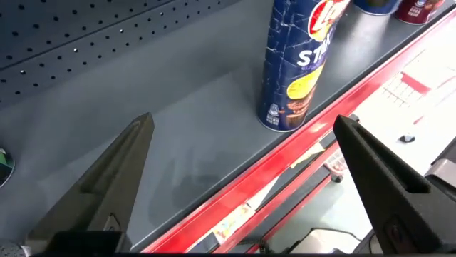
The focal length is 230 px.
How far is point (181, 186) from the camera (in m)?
0.266
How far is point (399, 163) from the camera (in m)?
0.092
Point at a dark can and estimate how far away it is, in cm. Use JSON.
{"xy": [304, 18], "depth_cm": 18.3}
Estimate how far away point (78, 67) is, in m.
0.363
